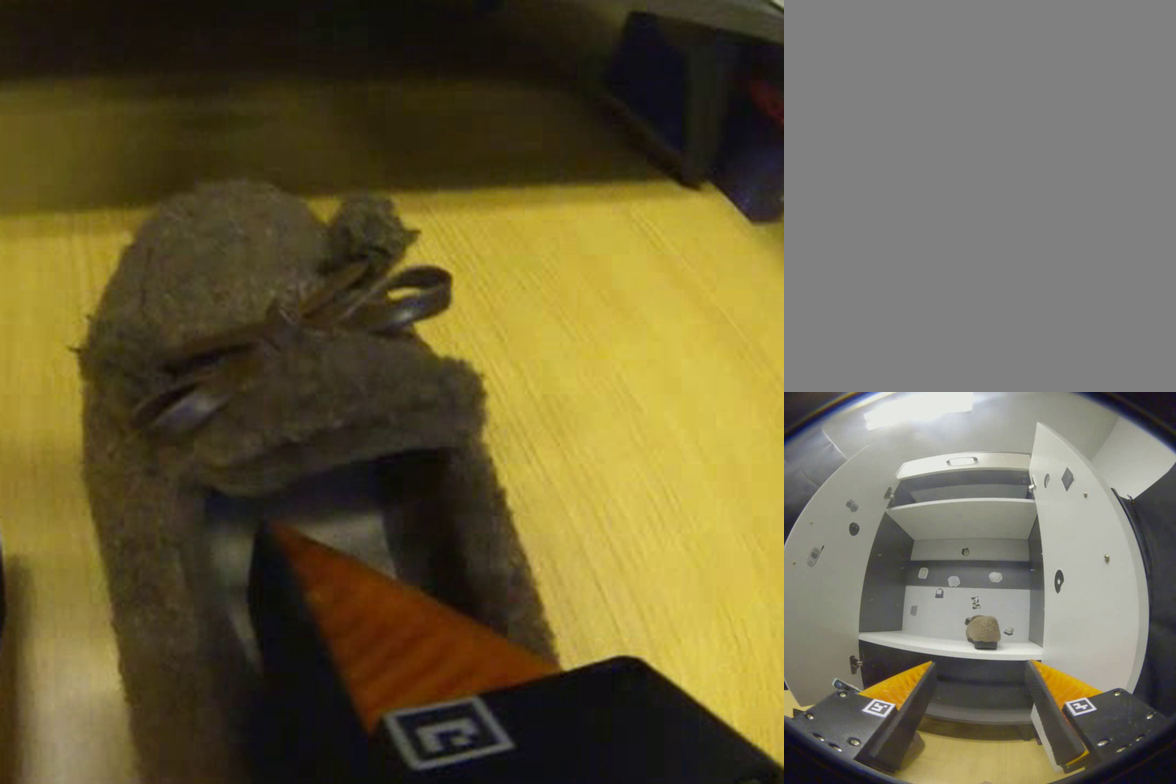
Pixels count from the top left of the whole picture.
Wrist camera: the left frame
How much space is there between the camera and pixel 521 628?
152 millimetres

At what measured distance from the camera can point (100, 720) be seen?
147 mm

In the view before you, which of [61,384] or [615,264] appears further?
[615,264]

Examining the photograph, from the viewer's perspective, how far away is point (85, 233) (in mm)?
224

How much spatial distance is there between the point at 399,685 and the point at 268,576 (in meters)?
0.05

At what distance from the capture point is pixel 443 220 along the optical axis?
28.1 cm

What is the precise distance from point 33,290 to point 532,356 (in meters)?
0.18

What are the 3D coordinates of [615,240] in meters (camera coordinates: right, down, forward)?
(0.107, -0.070, 0.307)

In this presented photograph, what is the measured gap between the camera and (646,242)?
313 millimetres

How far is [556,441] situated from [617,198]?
0.532 ft

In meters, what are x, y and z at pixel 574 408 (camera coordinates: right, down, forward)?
(0.066, 0.009, 0.246)

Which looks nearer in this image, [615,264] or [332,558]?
[332,558]

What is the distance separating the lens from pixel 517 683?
108 millimetres

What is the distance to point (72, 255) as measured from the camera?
21.7cm

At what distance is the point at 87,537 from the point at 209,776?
0.08m

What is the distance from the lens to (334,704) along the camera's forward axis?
3.89 inches

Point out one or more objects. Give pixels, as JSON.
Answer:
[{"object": "brown slipper", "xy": [266, 369]}]

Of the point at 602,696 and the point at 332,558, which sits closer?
the point at 602,696
